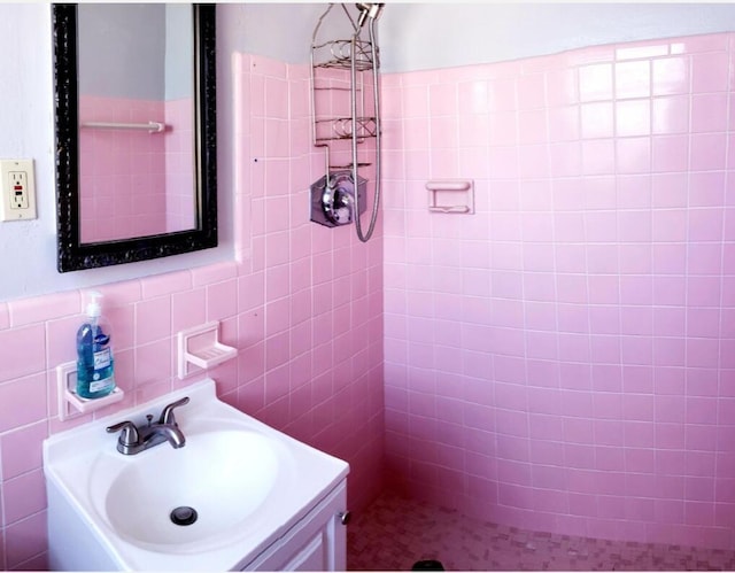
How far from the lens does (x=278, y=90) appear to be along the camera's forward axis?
5.03 feet

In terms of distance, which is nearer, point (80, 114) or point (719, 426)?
point (80, 114)

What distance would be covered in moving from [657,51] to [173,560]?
1697 mm

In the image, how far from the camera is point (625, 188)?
174 centimetres

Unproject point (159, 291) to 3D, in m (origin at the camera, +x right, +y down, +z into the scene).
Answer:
(-0.44, 0.01, 1.26)

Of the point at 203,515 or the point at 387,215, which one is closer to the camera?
the point at 203,515

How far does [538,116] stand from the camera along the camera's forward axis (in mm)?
1786

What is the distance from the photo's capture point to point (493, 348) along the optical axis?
1960 mm

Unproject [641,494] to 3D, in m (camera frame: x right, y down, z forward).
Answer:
(0.86, 0.65, 1.89)

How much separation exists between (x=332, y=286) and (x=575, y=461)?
0.96 meters

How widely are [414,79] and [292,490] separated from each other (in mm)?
1375

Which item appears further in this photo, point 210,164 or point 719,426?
point 719,426

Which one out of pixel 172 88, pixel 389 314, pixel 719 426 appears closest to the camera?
pixel 172 88

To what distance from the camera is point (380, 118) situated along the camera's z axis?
198 cm

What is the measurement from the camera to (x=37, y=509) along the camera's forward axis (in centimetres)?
111

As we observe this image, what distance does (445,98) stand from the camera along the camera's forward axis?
1.89m

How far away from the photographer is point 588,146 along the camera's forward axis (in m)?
1.75

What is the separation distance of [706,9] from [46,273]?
1737 mm

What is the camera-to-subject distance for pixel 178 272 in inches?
51.6

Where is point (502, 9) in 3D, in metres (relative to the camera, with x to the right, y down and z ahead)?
(0.40, -0.83, 1.80)

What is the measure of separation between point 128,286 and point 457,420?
49.2 inches

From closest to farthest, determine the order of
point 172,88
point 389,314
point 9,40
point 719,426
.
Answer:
point 9,40, point 172,88, point 719,426, point 389,314

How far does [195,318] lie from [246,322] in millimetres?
169
